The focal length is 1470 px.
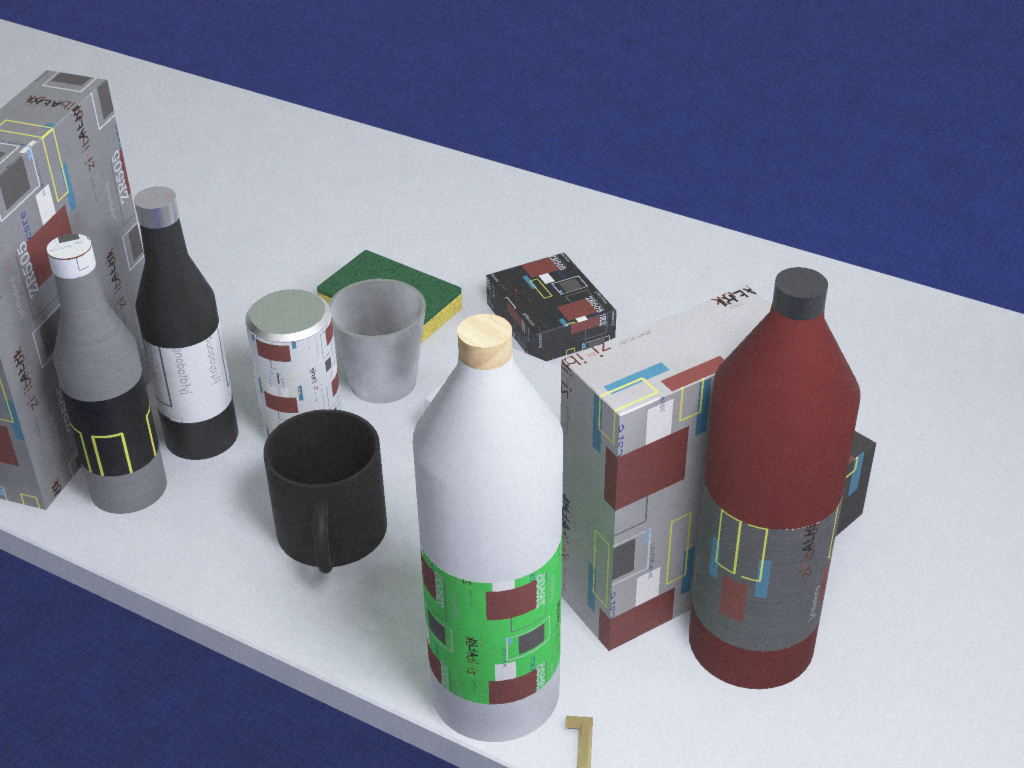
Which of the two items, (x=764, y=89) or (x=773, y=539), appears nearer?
(x=773, y=539)

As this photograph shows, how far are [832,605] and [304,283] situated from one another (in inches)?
23.03

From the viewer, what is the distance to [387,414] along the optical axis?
123.1 centimetres

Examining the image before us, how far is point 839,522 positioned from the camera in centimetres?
110.7

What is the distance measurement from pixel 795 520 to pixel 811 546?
0.031m

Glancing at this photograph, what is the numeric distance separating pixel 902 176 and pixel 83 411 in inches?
83.49

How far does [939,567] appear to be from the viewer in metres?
1.091

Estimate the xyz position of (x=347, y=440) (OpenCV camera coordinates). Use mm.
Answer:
(-125, 43, 1123)

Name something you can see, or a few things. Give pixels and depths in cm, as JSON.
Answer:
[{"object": "box", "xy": [551, 307], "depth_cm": 128.6}]

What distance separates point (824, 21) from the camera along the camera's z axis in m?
3.370

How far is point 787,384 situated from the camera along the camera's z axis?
852 mm

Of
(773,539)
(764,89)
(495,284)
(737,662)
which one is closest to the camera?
(773,539)

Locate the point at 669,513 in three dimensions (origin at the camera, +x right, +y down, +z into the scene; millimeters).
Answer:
(105, 86, 978)

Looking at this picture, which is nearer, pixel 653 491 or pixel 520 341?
pixel 653 491

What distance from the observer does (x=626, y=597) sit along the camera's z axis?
1007 mm

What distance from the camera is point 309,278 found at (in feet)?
4.531

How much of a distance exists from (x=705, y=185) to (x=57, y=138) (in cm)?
192.2

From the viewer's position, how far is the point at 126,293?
3.937 ft
